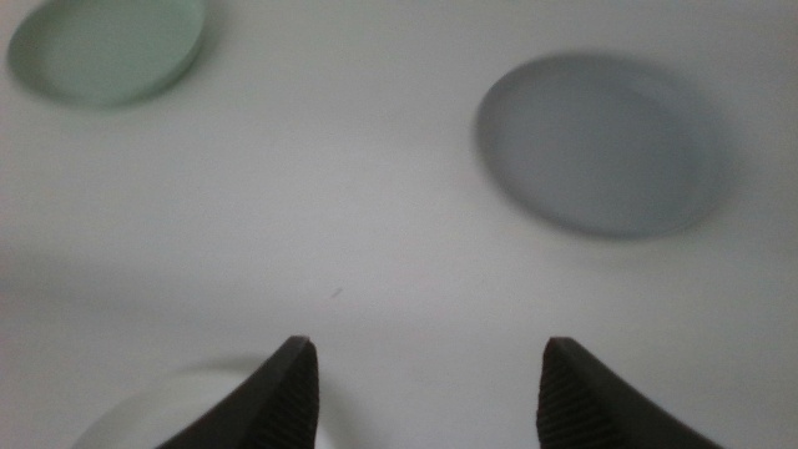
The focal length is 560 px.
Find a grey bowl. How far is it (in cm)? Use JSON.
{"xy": [604, 141], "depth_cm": 44.0}
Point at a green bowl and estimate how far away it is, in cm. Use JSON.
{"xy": [107, 46], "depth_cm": 49.9}
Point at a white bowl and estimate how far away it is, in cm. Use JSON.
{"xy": [188, 405], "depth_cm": 36.9}
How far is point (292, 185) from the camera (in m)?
0.442
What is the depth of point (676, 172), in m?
0.421
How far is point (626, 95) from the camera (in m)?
0.460
